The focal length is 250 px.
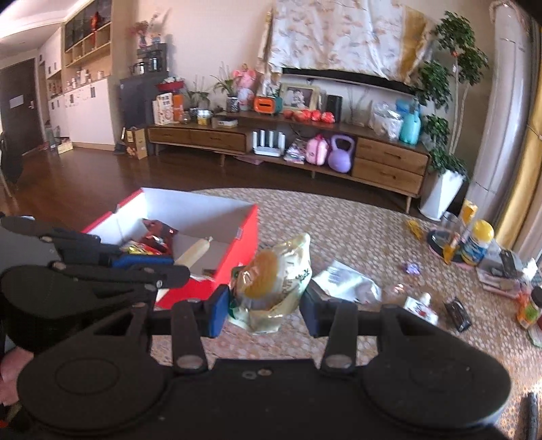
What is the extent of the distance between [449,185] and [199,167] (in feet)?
6.65

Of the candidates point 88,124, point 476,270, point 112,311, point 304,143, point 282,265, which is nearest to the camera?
point 112,311

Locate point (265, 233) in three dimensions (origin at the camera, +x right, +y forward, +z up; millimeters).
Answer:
(-1, 575, -7)

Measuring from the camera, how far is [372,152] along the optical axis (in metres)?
1.52

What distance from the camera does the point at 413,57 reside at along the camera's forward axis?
3.968ft

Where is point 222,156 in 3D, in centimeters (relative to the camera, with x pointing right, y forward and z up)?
(-38.1, 212.4, 64.9)

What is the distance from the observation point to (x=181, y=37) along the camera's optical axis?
1.93m

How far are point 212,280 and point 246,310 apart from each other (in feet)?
0.61

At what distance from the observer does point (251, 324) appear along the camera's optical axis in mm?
128

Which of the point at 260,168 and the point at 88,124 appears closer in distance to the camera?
the point at 260,168

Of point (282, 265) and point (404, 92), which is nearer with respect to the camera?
point (282, 265)

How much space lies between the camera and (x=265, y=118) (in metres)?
1.73

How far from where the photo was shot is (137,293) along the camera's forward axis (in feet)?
0.36

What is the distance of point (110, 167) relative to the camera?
225.8 centimetres

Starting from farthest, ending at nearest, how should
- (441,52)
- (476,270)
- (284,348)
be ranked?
1. (441,52)
2. (476,270)
3. (284,348)

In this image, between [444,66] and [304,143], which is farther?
[304,143]

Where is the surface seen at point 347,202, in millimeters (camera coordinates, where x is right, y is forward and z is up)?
(237, 705, 81)

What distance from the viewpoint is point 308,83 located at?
1.77 metres

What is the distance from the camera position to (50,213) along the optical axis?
5.199 feet

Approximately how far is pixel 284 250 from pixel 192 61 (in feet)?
8.70

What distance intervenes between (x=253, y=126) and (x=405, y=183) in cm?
126.1

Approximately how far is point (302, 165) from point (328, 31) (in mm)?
1070

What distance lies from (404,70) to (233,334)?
186.7cm
